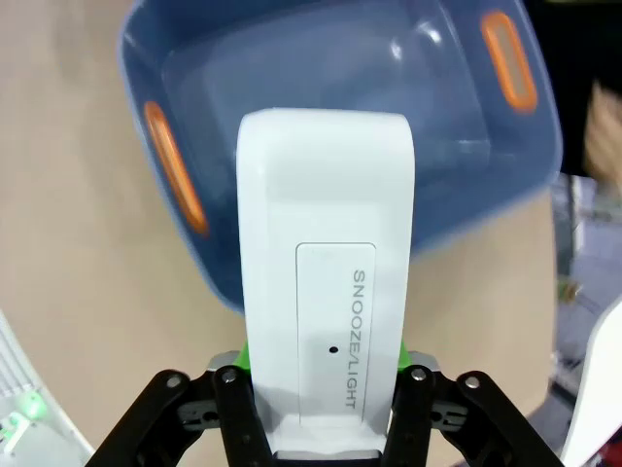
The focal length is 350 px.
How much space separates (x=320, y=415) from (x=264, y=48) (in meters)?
0.26

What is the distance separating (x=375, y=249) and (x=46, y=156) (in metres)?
0.29

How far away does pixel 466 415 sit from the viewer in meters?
0.10

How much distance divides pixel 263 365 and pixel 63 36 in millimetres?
318

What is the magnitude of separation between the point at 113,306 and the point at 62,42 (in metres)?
0.24

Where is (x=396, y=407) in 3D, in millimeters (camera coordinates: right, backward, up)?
(26, -98, -51)

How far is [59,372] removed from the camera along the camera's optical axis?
0.876 ft

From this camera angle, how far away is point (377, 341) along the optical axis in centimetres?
10.7

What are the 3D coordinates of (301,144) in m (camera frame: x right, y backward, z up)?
(-0.003, -0.091, 0.026)

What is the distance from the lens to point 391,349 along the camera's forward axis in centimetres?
10.8

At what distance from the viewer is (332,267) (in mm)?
100

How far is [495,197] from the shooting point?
0.800 ft

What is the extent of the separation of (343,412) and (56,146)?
293 millimetres

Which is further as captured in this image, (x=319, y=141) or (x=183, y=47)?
(x=183, y=47)

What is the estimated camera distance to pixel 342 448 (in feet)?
0.37

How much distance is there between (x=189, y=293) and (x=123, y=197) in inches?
3.84

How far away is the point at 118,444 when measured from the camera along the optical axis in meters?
0.07

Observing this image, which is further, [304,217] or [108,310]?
[108,310]

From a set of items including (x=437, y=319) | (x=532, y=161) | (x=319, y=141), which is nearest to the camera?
(x=319, y=141)

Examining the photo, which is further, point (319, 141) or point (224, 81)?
point (224, 81)

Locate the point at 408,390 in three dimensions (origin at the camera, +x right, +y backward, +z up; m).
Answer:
(0.031, -0.104, -0.048)

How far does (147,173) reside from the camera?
0.26 m

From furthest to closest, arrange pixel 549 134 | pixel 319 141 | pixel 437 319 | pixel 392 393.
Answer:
pixel 437 319, pixel 549 134, pixel 392 393, pixel 319 141
